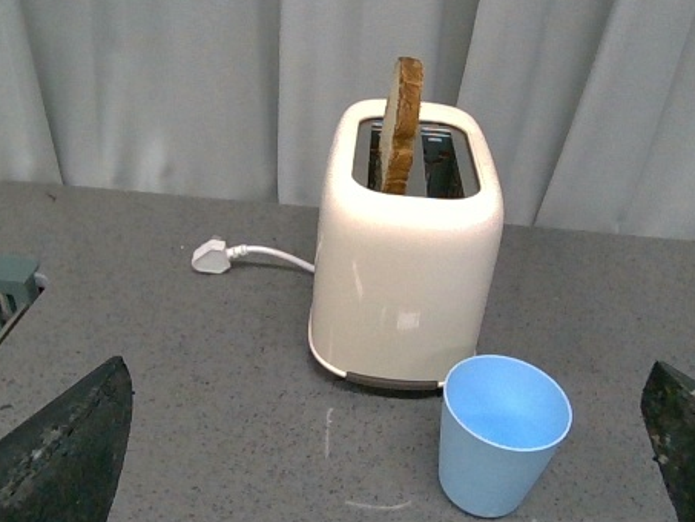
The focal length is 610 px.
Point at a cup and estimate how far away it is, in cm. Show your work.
Location: (505, 424)
Endpoints: (498, 516), (511, 359)
Span in pixels = sqrt((511 - 498)^2 + (516 - 359)^2) = 158 px
Physical span ≈ 10.1 cm
Depth = focal length * physical span / span in pixels = 610 * 10.1 / 158 = 39.0 cm
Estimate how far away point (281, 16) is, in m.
0.623
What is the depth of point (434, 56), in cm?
63.2
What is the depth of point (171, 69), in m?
0.671
